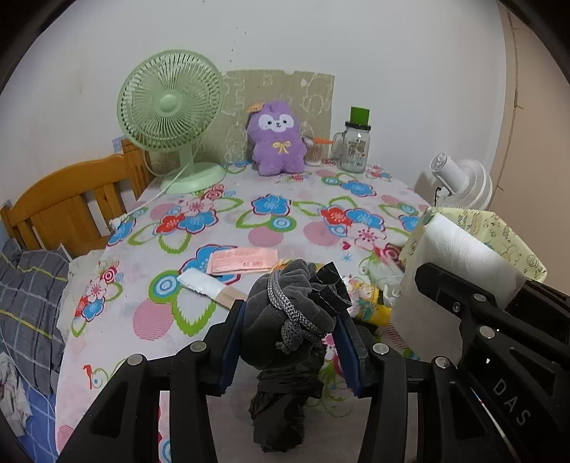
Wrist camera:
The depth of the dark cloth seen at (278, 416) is 0.125 m.
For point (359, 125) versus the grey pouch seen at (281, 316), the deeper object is point (359, 125).
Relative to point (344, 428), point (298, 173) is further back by 0.403 m.
